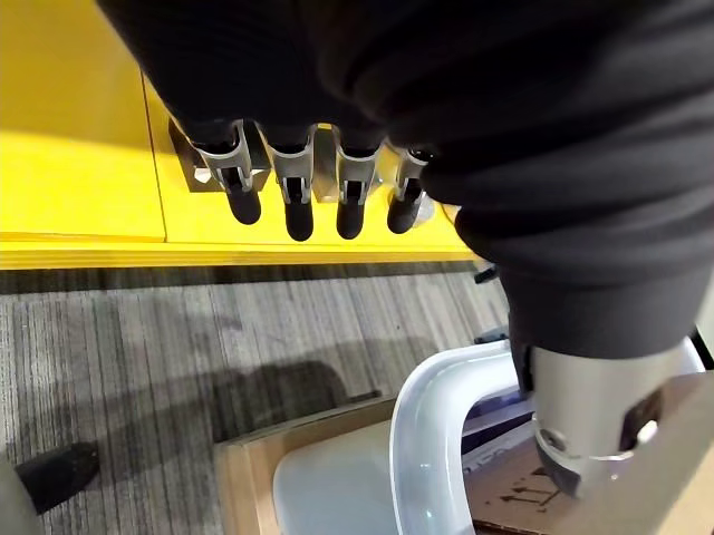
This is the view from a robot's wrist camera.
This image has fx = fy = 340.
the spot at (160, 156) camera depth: 453 mm
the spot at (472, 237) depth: 68 mm
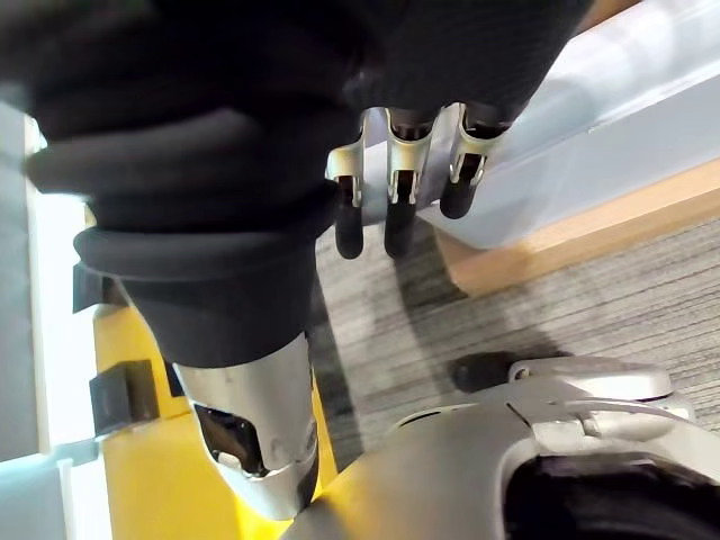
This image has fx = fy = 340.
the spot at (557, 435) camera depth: 89 mm
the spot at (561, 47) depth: 61 mm
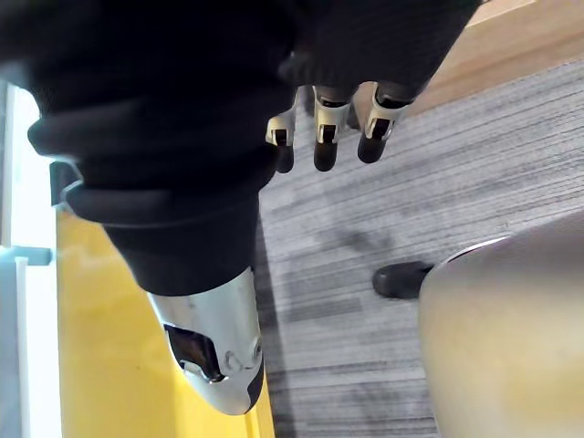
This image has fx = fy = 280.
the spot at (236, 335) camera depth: 65 mm
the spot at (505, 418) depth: 91 mm
